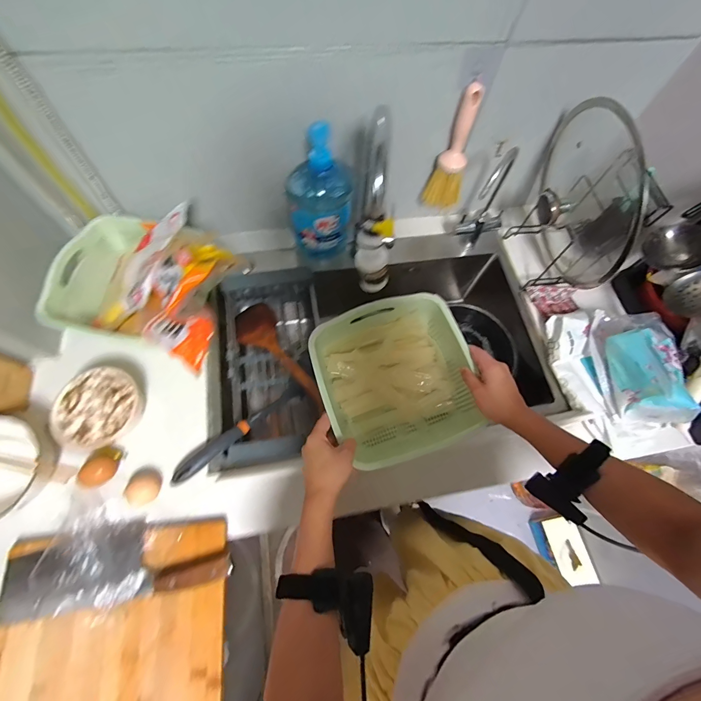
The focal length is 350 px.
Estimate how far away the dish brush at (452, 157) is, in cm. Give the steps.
Opposite edges: (482, 83), (430, 207)
Real size across the view ≈ 24.6 cm
Size in pixels = √((482 − 430)² + (207 − 83)²) = 134 px
Depth = focal length × real size ÷ size in pixels = 350 × 24.6 ÷ 134 = 64.3 cm
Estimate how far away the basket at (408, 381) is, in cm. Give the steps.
Opposite edges: (371, 301), (425, 454)
Real size across the view ≈ 26.7 cm
Size in pixels = √((425 − 371)² + (454 − 301)²) = 162 px
Depth = focal length × real size ÷ size in pixels = 350 × 26.7 ÷ 162 = 57.7 cm
